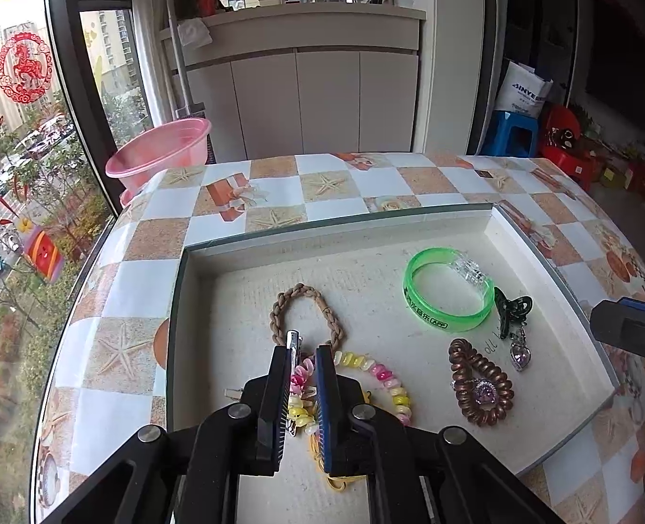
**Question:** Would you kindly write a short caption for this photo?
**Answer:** Gripper reaching over bracelets and trinkets

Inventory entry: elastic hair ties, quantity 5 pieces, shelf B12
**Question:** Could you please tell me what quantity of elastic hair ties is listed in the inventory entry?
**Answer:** The entry lists a quantity of 5 pieces.

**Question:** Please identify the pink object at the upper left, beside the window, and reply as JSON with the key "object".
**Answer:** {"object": "plastic basin"}

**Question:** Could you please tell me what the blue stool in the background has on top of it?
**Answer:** A white bag

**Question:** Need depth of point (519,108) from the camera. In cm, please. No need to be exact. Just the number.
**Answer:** 117

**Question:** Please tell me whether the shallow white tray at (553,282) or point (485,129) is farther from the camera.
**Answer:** point (485,129)

